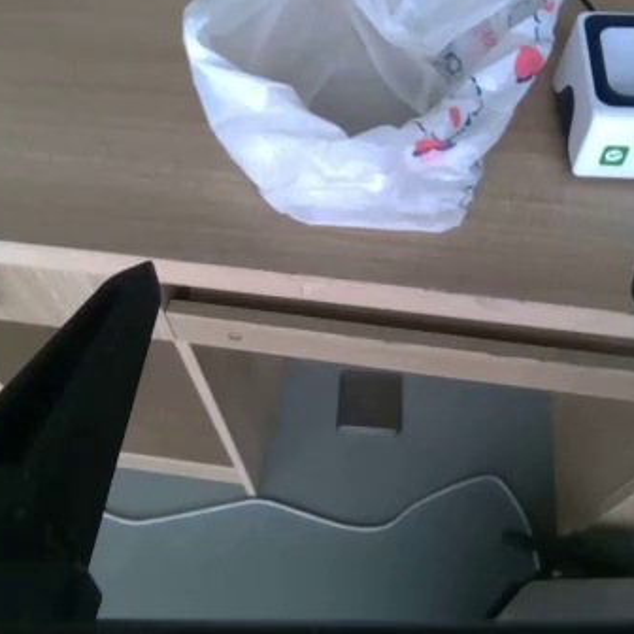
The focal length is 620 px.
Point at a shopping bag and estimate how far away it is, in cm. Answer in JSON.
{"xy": [365, 87], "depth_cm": 50.6}
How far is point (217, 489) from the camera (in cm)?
105.5
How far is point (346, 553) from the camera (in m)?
1.00
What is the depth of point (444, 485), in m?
1.05
